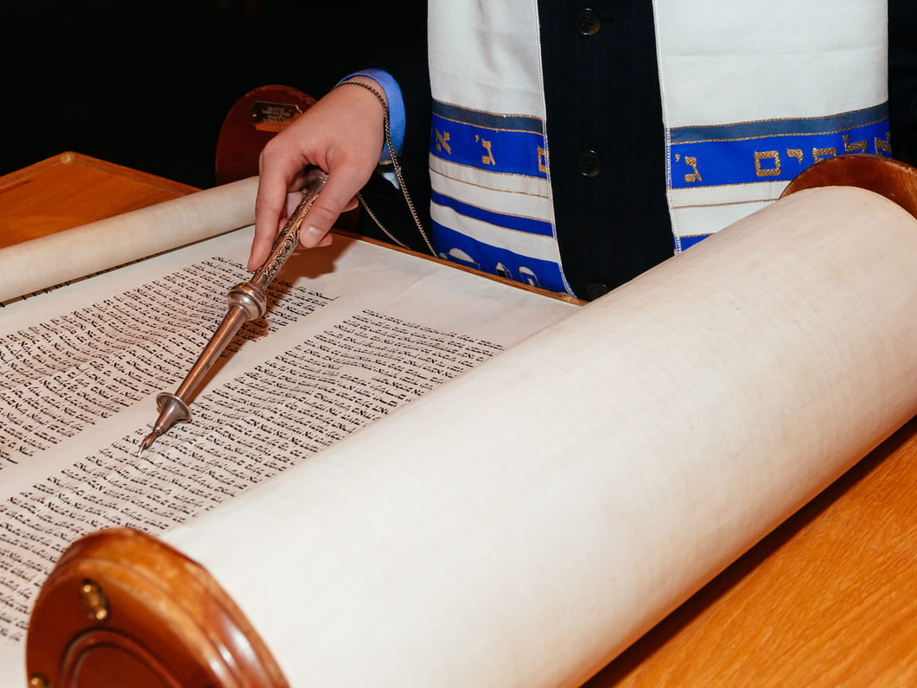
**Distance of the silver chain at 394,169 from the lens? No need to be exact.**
127 cm

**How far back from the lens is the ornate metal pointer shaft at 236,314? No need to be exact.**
102 cm

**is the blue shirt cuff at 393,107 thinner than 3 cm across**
no

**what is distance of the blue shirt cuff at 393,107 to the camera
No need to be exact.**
122 cm

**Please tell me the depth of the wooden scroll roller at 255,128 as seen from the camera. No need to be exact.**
128 cm

